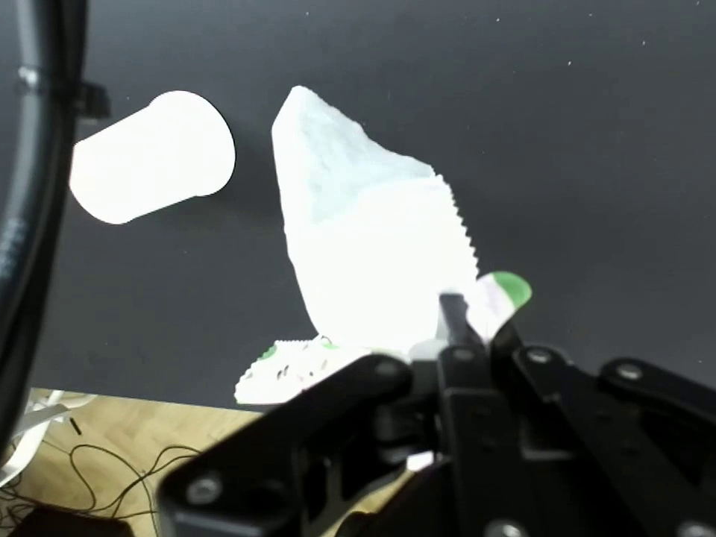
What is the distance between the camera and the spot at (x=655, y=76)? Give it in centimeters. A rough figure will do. 36
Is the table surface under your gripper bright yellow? No, the table surface is black.
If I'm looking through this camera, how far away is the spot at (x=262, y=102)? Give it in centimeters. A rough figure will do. 45
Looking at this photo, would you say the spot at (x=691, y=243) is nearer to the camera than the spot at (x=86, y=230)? Yes.
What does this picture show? Your black gripper is holding a crumpled white piece of material with green markings over a dark table, with a white rounded object nearby and cables above a wooden floor.
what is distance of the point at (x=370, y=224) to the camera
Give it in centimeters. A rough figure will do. 18
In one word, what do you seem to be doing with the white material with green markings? Grasping
